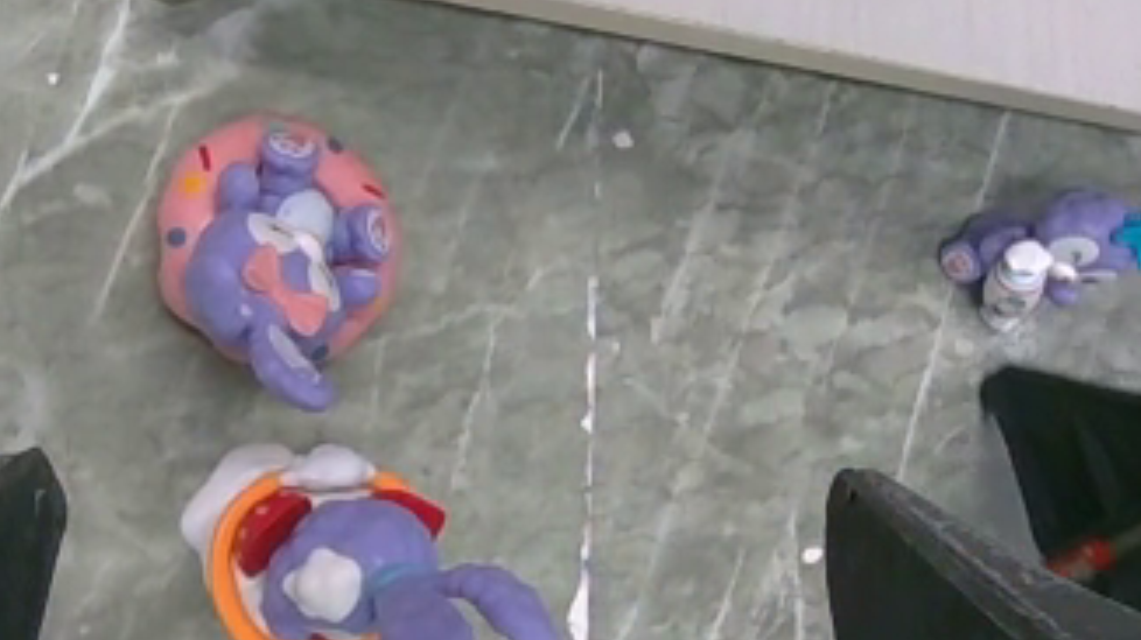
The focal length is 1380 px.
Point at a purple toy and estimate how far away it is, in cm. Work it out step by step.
Location: (1097, 239)
Opposite edges: (1089, 192), (1102, 278)
Size in the image = sqrt((1102 - 1089)^2 + (278 - 192)^2) = 87 px
Physical size ≈ 3.2 cm
Distance from the camera = focal length * physical size / size in the image = 1380 * 3.2 / 87 = 50.8 cm
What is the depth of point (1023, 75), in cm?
40.2
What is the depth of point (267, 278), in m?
0.29
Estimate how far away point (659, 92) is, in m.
0.42
